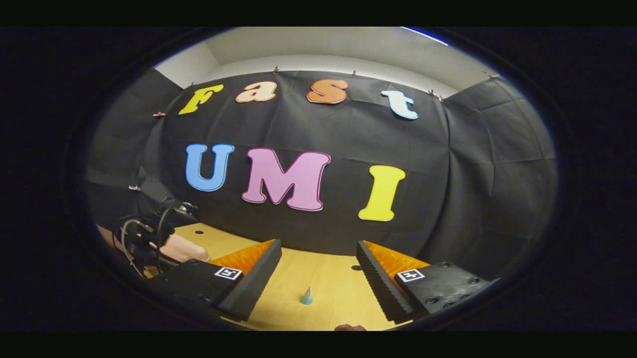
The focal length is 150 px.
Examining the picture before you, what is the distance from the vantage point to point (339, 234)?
0.67 metres

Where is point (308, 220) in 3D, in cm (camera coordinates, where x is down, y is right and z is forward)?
(14.9, -4.5, 66.1)

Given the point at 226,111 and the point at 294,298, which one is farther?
the point at 226,111

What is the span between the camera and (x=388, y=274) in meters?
0.08

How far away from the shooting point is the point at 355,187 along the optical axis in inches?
24.64

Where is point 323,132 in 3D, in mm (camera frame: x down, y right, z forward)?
(-287, 19, 602)

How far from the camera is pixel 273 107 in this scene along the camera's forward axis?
0.58 meters

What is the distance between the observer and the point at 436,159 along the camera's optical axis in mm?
580

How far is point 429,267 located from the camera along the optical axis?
0.06 meters

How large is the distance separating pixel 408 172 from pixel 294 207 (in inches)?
21.87

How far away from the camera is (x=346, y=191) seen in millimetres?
631

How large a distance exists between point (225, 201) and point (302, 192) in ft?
1.38

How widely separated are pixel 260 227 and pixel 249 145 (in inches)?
17.71

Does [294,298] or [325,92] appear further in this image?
[325,92]

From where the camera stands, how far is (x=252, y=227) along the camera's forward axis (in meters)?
0.69

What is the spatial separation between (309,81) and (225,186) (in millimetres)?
766

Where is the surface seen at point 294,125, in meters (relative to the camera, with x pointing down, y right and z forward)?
(-0.327, -0.108, 0.598)

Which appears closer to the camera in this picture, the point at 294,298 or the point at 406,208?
the point at 294,298

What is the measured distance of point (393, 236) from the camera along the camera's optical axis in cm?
64.8

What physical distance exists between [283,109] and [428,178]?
80.3cm

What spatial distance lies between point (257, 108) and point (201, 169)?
0.49m
